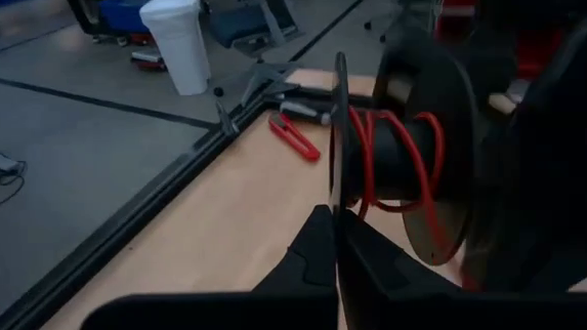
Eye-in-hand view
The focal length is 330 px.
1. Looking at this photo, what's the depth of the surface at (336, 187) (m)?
~0.102 m.
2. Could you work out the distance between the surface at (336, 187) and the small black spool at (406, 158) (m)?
~0.033 m.
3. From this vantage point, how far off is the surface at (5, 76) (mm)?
~3306 mm.
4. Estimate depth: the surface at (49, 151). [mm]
~2185 mm.
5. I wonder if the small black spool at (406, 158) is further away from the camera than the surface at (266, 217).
No.
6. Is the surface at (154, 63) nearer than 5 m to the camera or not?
Yes.
